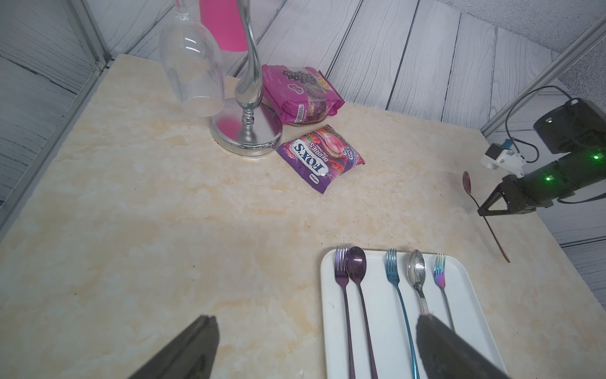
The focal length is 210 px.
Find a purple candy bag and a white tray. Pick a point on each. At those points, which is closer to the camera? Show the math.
Purple candy bag: at (304, 99), depth ≈ 43.4 cm
White tray: at (383, 308), depth ≈ 33.6 cm
Comparison: 33.6 < 43.4
Answer: white tray
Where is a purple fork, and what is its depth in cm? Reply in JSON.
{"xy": [341, 278], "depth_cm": 33.3}
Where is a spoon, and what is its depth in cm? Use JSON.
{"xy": [356, 257], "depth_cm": 34.2}
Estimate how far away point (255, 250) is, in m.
0.325
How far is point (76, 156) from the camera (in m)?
0.320
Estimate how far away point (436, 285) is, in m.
0.386
